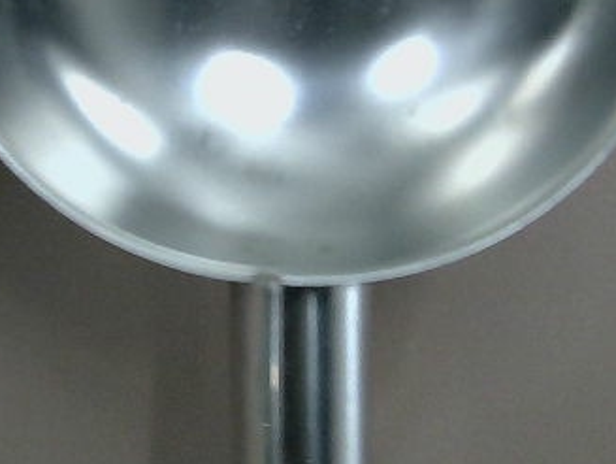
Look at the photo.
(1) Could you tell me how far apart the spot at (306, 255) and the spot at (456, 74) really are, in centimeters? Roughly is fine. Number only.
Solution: 4
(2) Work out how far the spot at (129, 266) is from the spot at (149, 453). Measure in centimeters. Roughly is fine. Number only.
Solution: 4
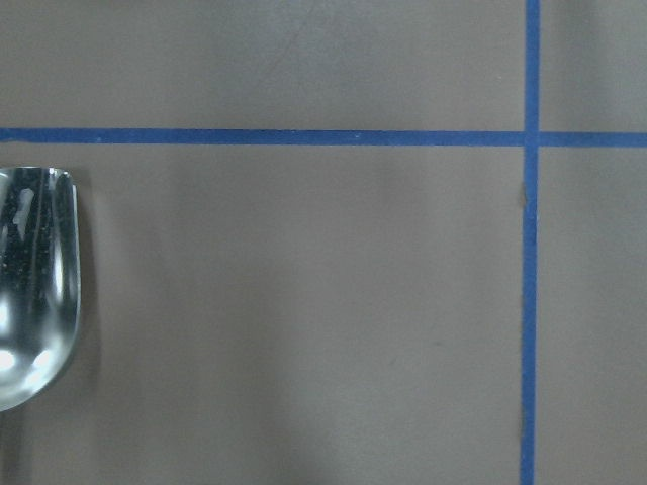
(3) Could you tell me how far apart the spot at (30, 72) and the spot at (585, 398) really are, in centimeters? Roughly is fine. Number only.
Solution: 44
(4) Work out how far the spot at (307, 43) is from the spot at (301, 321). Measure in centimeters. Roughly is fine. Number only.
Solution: 19
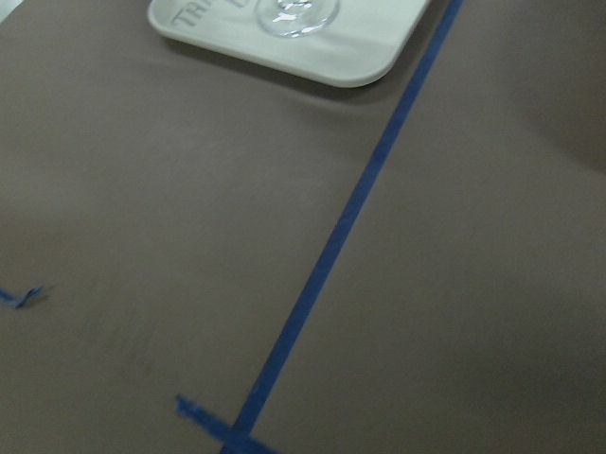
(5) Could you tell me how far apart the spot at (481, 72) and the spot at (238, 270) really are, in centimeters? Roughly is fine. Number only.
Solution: 22
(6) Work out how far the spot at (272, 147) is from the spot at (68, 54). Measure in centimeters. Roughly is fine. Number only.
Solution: 23
